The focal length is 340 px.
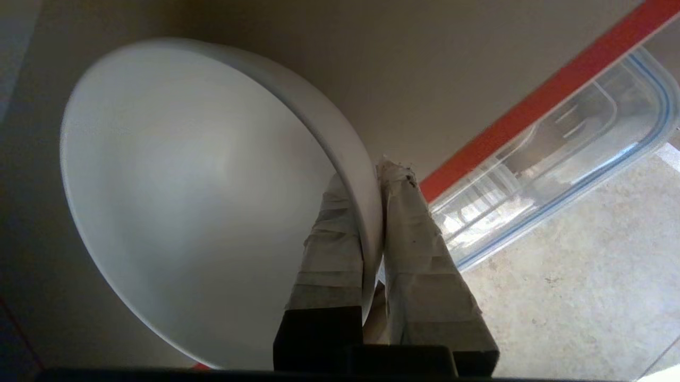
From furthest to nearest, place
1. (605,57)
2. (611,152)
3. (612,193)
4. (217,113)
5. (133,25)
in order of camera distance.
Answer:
(612,193), (611,152), (133,25), (217,113), (605,57)

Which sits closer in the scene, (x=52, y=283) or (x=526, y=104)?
(x=526, y=104)

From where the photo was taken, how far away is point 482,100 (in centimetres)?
13.7

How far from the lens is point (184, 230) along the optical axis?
15.5cm

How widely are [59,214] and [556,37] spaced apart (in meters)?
0.359

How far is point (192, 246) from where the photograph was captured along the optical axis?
0.156m

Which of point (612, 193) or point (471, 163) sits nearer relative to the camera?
point (471, 163)

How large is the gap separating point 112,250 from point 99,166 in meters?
0.036

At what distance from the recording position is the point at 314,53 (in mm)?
166

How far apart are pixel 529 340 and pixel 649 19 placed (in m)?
0.653

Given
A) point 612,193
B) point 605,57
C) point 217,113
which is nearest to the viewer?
point 605,57

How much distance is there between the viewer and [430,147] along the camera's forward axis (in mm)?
149

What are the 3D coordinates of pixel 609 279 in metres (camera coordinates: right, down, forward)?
(0.437, 0.140, 0.548)

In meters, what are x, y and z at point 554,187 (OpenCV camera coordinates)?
(0.187, -0.005, 0.296)

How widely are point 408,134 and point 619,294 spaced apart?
0.606 meters

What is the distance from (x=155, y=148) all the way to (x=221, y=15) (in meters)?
0.089

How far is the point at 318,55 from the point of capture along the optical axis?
0.166 meters

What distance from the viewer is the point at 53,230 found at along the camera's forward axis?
289mm

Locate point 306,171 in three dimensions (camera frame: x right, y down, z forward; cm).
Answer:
(-1.6, -1.0, 15.5)

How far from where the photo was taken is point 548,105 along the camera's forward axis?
12.4cm

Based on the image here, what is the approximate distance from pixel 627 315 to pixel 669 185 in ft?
0.709

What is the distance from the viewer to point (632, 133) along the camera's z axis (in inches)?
10.41

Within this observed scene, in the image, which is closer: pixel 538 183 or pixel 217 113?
pixel 217 113
